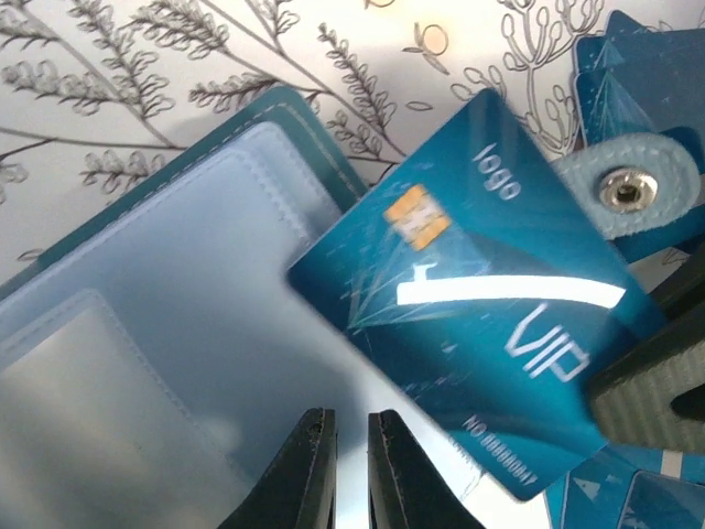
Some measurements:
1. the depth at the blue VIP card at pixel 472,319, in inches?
3.9 in
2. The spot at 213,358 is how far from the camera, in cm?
9.8 cm
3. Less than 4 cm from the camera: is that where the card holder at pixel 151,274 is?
no
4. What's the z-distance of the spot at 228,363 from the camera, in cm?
9.9 cm
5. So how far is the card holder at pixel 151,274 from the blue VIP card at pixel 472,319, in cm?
6.5 cm
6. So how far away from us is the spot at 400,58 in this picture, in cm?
10.8 cm
